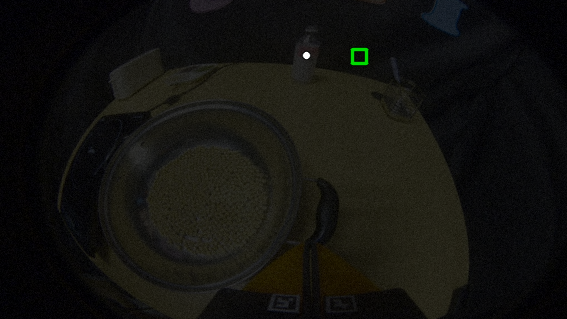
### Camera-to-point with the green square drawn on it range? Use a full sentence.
The scene depth at the point with the green square drawn on it is 480mm.

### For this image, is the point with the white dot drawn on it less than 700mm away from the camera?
yes

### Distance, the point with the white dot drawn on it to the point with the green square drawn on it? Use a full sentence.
Straight-line distance, the point with the white dot drawn on it to the point with the green square drawn on it: 240mm.

